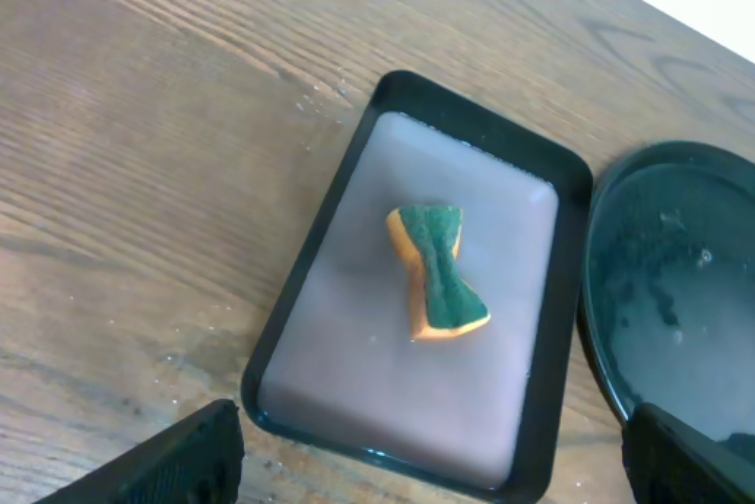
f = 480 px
Is the black tray at pixel (409, 95) still farther away than 0.7 meters along the line the tool tip is pointing? Return a boolean.
False

left/right distance from the fingertips to the sponge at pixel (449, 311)
Roughly is fine.
0.01 meters right

Distance from the jaw tips to the sponge along the approach axis? Roughly is fine.
About 0.19 meters

Need the left-right offset of the black tray at pixel (409, 95) wrt the fingertips. Roughly is fine.
0.02 meters left

